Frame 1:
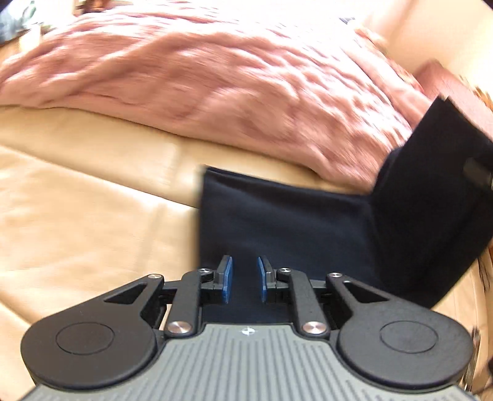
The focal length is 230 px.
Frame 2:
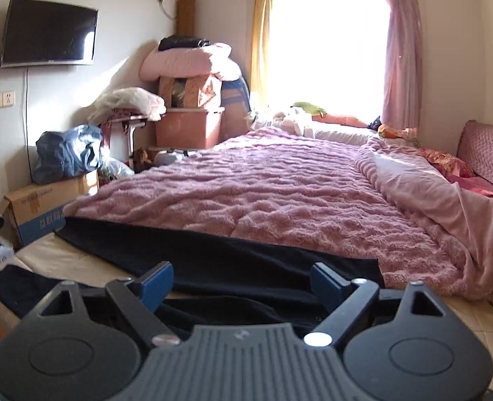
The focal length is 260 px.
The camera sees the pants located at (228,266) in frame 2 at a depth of 56.4 centimetres.
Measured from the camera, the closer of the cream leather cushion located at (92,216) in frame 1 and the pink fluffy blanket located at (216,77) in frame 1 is the cream leather cushion.
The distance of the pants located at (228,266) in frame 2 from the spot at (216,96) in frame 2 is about 188.8 centimetres.
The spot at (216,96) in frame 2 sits 211.7 centimetres from the camera.
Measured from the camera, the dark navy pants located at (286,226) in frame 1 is 24.5 centimetres away.
